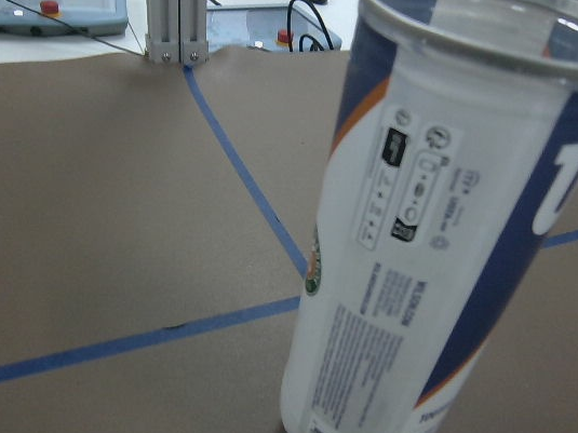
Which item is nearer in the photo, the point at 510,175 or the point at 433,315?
the point at 510,175

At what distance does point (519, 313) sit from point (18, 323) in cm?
31.9

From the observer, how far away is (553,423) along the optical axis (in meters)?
0.279

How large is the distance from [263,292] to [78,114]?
10.89 inches

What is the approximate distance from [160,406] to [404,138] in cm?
20.3

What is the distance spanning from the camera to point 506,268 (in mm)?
142

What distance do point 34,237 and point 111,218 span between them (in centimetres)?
5.3

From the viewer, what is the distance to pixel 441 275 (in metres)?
0.143

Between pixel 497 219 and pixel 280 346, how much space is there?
0.195 m

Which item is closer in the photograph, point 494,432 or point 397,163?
point 397,163

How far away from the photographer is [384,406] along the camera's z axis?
18.5 centimetres

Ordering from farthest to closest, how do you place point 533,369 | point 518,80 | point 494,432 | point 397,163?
1. point 533,369
2. point 494,432
3. point 397,163
4. point 518,80

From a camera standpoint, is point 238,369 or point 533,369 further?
point 533,369

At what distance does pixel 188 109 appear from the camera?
511 millimetres

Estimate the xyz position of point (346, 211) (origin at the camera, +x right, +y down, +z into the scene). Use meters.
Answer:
(0.017, -0.002, 0.151)

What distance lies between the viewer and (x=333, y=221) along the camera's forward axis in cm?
15.9

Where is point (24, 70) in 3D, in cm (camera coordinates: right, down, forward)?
(-28.1, -15.5, 53.4)

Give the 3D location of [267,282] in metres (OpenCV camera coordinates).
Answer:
(-0.015, 0.045, 0.339)

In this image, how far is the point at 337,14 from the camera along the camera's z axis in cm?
115.8

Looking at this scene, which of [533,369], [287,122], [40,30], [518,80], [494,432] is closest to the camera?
[518,80]

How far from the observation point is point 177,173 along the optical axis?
1.392 feet

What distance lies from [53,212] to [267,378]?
20.5 centimetres

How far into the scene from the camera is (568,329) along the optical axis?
33.8cm
